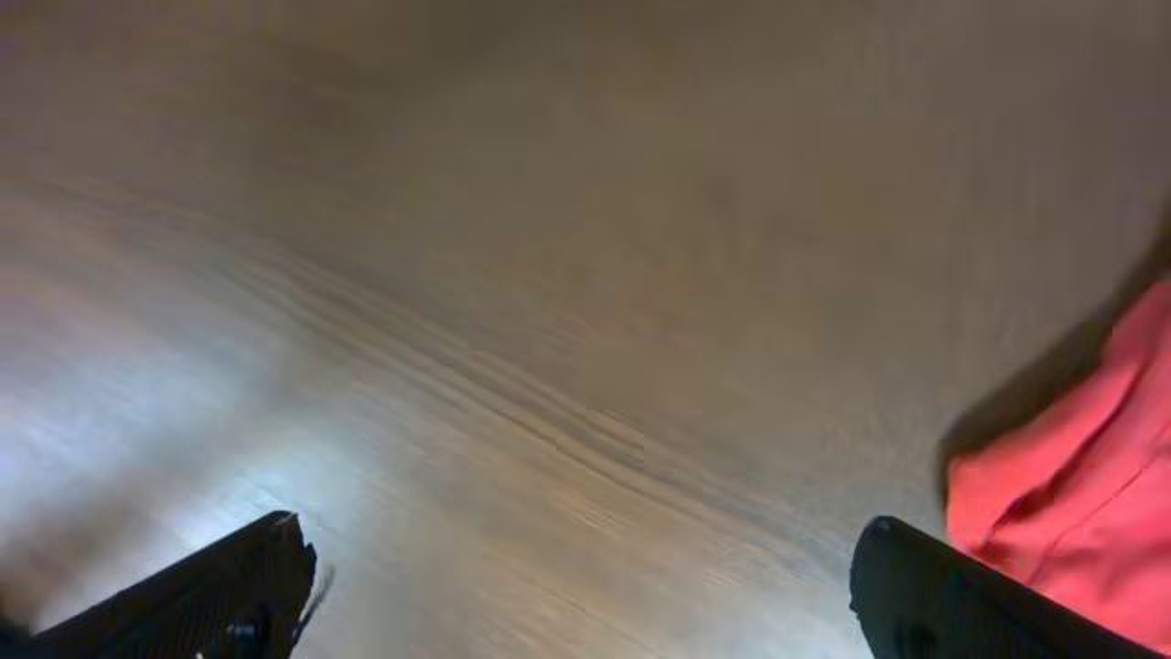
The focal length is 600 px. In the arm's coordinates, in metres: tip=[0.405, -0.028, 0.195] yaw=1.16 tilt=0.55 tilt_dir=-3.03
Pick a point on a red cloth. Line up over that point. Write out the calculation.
Red cloth: pixel (1093, 491)
Going straight down, the gripper lands at: (704, 414)
Offset right in the picture ~ 0.152 m
Offset up in the picture ~ -0.022 m
Picture right, in the arm's axes = (cos(yaw), sin(yaw)) = (cos(1.16), sin(1.16)) = (0.399, 0.917)
Picture up, in the arm's axes = (-sin(yaw), cos(yaw)) = (-0.917, 0.399)
Move = offset right * picture right + offset up * picture up = 0.152 * (0.399, 0.917) + (-0.022) * (-0.917, 0.399) = (0.081, 0.131) m
Goal = tip + move = (0.405, -0.028) + (0.081, 0.131) = (0.486, 0.103) m
Length of the move = sqrt(0.081**2 + 0.131**2) = 0.154 m
Lined up to begin with (within 0.02 m)? 0.154 >= 0.02, so no
